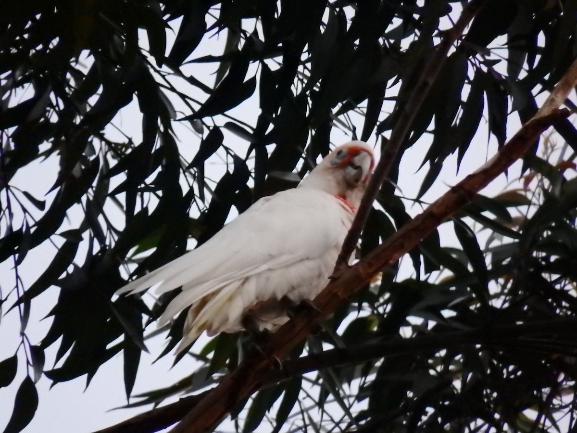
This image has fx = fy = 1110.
Q: For this image, is the white cockatoo less than 270 cm away from the camera?
A: yes
Q: Is point column 231, row 250 farther from the camera than point column 528, row 253, or is it the other way around? Reply in plain English.
A: Probably point column 528, row 253.
Q: Could you tell me how far apart the white cockatoo at column 267, row 251 and point column 231, row 250 really are? Reply in plain English.
A: Roughly 4 cm.
Q: what is distance of point column 250, row 323 to the camera
Reply in plain English.
A: Looks like 121 cm.
Q: What depth does the camera see point column 326, row 48 at? Reply in plain English.
A: Roughly 118 cm from the viewpoint.
Q: How far apart are point column 250, row 323 and point column 528, row 253 in real space, point to point? Reply in plain English.
A: approx 38 cm
